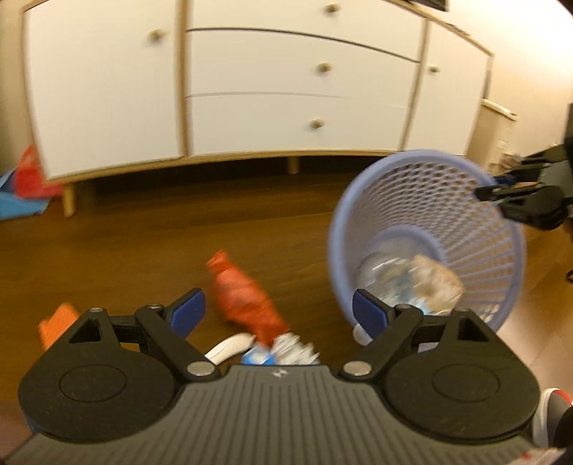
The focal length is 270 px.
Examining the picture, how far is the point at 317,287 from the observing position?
1.530 feet

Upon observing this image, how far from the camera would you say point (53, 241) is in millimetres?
473

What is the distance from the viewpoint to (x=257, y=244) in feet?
1.782

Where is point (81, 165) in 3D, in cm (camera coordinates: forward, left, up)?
(47.9, 45.9, 14.8)

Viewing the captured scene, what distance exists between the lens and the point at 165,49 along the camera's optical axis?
1.313 feet

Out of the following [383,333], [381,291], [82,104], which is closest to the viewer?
[383,333]

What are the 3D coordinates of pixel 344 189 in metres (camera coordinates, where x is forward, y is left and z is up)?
(0.773, -0.191, 0.120)

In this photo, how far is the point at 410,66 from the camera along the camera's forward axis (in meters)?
0.569

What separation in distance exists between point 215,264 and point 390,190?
26.4 centimetres

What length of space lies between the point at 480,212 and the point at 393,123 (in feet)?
1.592

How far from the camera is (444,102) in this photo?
67.1cm

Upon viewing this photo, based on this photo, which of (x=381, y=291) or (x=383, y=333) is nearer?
(x=383, y=333)

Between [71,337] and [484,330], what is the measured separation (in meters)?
0.140

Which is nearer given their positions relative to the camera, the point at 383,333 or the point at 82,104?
the point at 383,333

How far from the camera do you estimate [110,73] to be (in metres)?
0.387

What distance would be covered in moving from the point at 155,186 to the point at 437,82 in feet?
2.962

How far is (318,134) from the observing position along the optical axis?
0.633 metres

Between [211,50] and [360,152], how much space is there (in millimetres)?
473

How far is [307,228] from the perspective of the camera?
60.6 centimetres

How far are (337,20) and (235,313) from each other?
62.6cm

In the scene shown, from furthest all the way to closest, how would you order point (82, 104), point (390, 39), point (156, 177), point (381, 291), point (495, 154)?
point (495, 154) → point (156, 177) → point (390, 39) → point (82, 104) → point (381, 291)

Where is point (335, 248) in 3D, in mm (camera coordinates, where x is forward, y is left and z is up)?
(274, -58, -19)

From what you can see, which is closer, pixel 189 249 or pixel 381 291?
pixel 381 291
